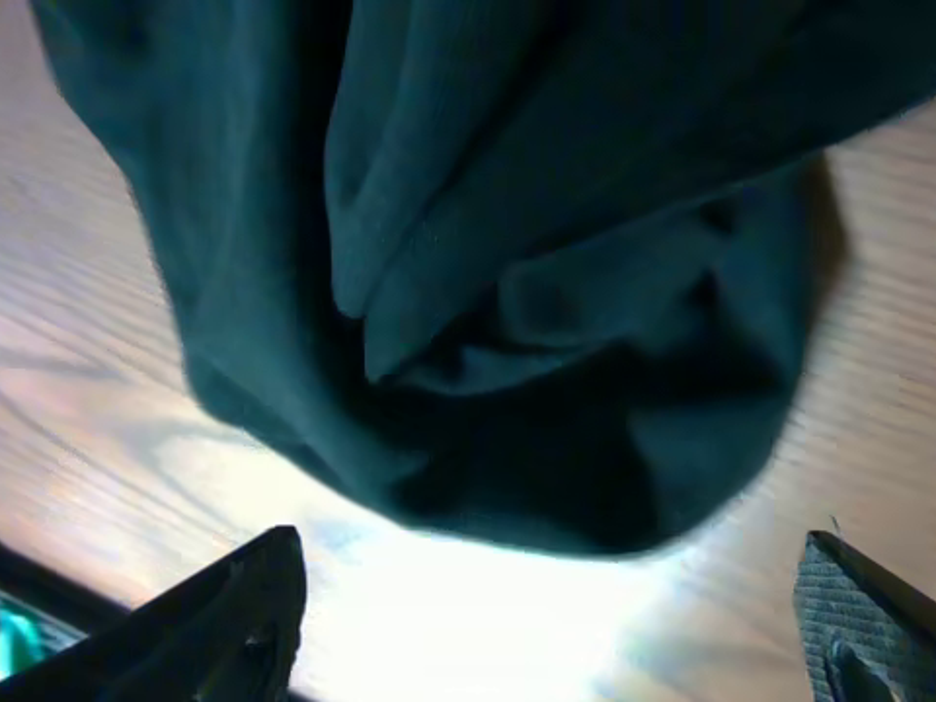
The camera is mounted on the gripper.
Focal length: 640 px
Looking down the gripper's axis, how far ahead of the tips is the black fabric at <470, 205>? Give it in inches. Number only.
0.9
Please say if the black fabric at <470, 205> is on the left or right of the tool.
left
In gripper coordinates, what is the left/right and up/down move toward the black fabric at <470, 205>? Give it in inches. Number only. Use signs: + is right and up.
[-0.5, 2.0]
